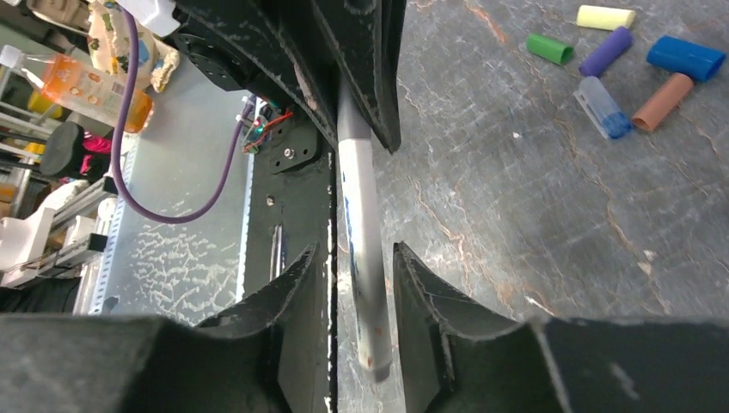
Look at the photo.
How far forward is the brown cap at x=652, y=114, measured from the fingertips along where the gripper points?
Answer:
It's 8.6 cm.
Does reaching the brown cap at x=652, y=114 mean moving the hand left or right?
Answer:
From what I can see, right.
